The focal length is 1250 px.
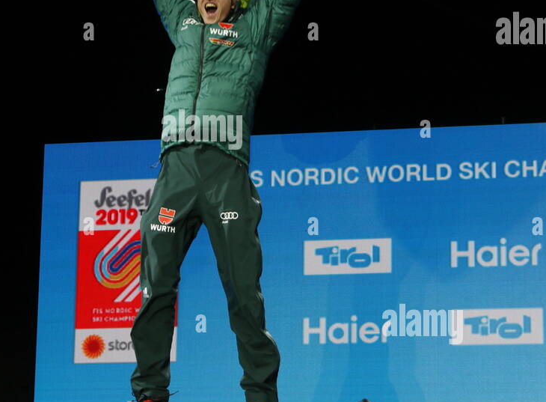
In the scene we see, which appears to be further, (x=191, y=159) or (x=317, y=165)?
(x=317, y=165)

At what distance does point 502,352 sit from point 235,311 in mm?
2067

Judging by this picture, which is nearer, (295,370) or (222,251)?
(222,251)

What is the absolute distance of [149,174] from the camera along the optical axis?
22.7 ft

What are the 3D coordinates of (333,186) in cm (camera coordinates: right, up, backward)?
(33, 8, -673)

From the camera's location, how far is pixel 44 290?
6.91 meters

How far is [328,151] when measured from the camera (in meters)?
6.78

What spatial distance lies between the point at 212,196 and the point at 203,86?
46 centimetres

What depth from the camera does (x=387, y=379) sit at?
6.43 meters

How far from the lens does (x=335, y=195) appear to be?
671 centimetres

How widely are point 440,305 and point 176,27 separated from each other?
7.13 feet

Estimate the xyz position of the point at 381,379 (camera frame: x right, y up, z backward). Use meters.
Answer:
(0.55, -0.91, -6.43)

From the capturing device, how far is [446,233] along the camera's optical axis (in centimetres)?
656

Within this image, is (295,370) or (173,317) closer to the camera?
(173,317)

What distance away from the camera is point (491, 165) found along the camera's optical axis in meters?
6.62

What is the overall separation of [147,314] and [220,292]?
1.97m

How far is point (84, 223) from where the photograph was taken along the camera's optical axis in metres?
6.95

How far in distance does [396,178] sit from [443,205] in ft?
0.94

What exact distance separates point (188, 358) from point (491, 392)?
62.1 inches

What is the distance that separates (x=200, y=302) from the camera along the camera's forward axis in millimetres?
6730

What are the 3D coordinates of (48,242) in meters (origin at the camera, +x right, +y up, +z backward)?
(-1.26, -0.23, -6.96)
